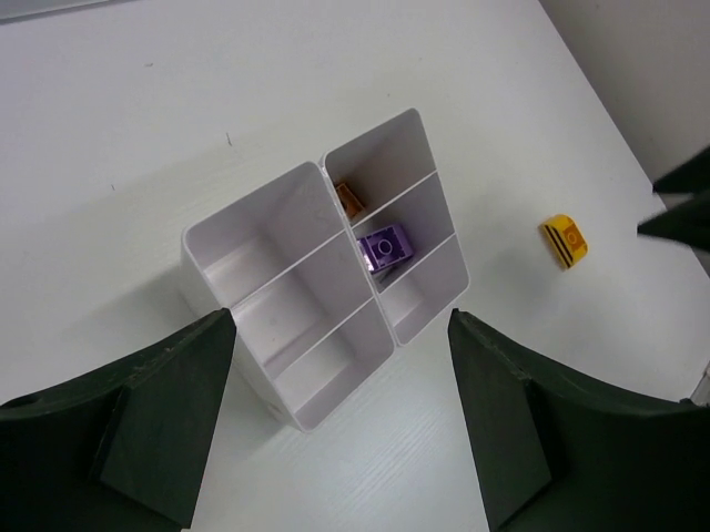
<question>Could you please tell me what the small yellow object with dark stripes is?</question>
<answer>It appears to be a small toy building block.</answer>
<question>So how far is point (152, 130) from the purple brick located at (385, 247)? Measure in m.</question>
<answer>0.222 meters</answer>
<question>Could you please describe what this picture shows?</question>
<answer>A wrist or gripper camera looks down past dark gripper fingers at two joined, pale compartment bins on a white table, with a few small coloured blocks in and beside them.</answer>
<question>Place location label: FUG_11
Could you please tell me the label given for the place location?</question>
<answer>FUG_11</answer>
